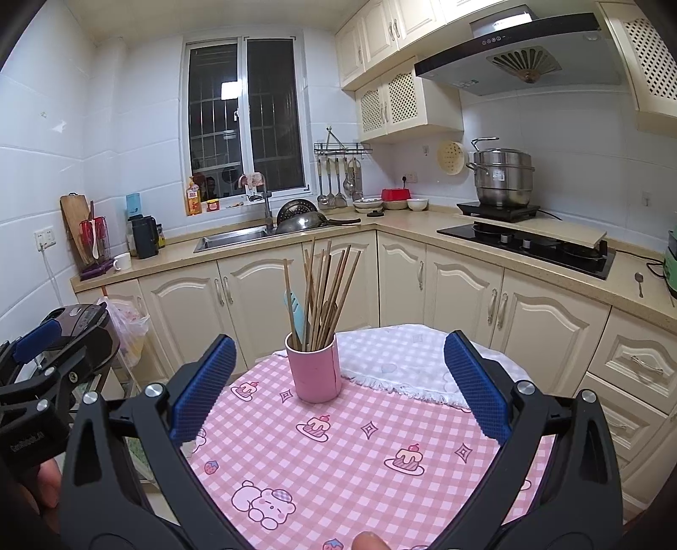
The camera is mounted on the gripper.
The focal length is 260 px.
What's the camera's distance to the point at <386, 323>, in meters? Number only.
1.57
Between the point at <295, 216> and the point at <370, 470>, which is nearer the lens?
point at <370, 470>
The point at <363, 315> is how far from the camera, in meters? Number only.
1.58
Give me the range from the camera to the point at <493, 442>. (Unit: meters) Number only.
0.25
